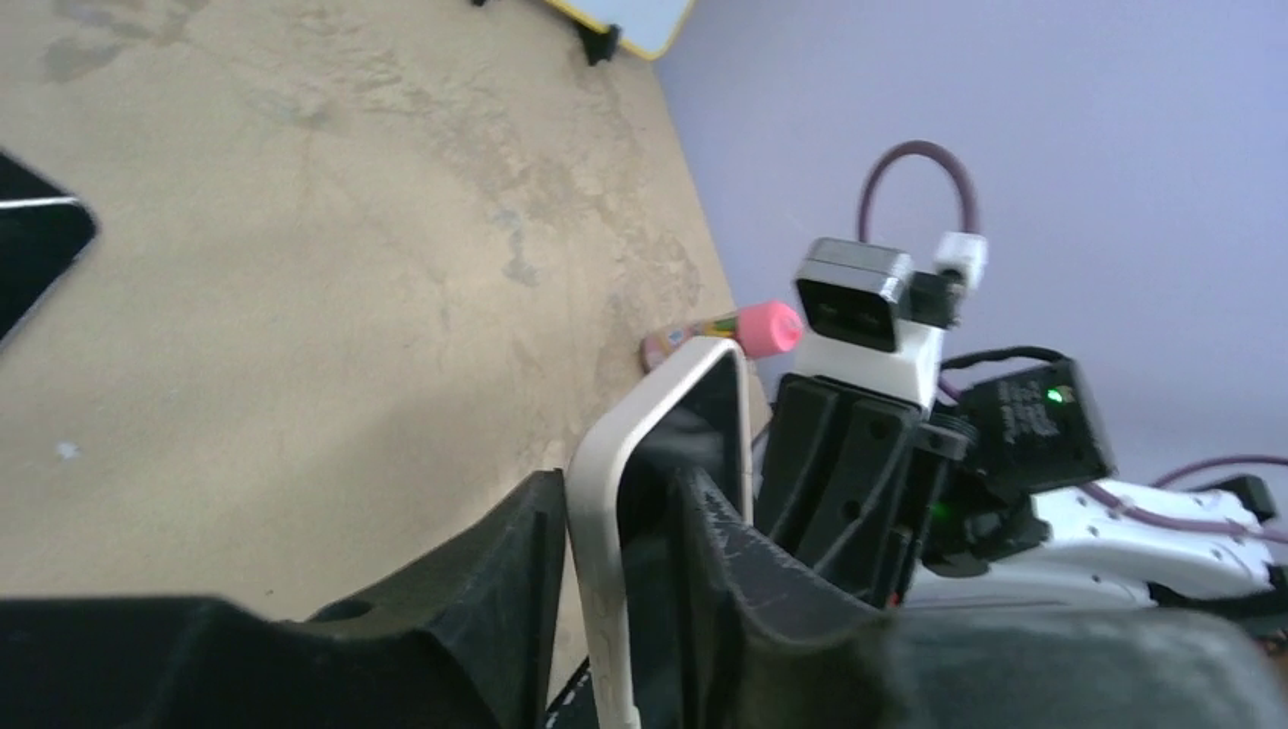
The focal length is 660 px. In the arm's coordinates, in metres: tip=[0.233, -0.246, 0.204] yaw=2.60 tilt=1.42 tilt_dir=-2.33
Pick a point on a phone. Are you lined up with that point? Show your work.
Phone: pixel (46, 220)
Where the gripper would land, going straight down: (206, 567)
Offset right in the image ≈ -0.087 m
Offset up in the image ≈ 0.103 m
Image right, in the arm's axes = (cos(yaw), sin(yaw)) = (cos(2.60), sin(2.60)) = (-0.857, 0.516)
Image up, in the arm's axes = (-sin(yaw), cos(yaw)) = (-0.516, -0.857)
Move = offset right · image right + offset up · image up = -0.087 · (-0.857, 0.516) + 0.103 · (-0.516, -0.857) = (0.021, -0.133) m
New position = tip + move = (0.233, -0.246) + (0.021, -0.133) = (0.254, -0.379) m
Length of the move = √(0.021² + (-0.133)²) = 0.135 m
Lined up (within 0.02 m)? 0.135 ≥ 0.02, so no
